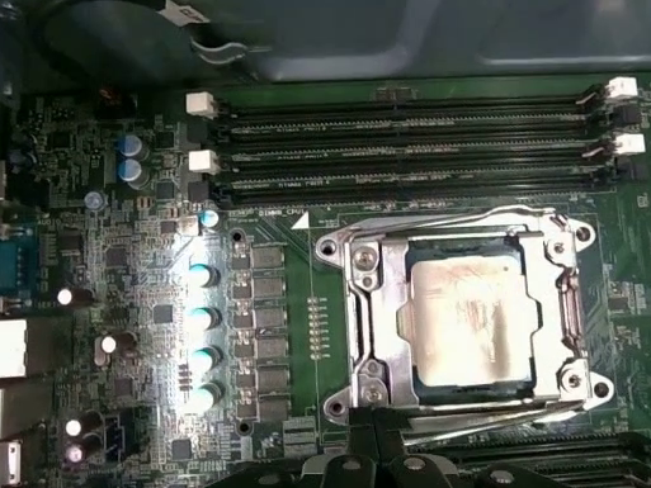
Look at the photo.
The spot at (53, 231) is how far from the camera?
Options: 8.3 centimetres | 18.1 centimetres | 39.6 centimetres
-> 18.1 centimetres
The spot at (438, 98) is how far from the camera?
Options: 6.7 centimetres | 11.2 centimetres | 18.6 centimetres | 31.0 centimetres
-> 18.6 centimetres
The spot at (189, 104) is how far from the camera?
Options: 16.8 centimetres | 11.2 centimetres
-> 16.8 centimetres
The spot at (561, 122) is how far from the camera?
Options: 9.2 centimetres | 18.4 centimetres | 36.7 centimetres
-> 18.4 centimetres
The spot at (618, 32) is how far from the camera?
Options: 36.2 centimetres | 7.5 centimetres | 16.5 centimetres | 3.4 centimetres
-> 16.5 centimetres
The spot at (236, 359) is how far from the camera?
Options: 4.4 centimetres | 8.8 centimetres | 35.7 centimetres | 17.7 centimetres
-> 17.7 centimetres
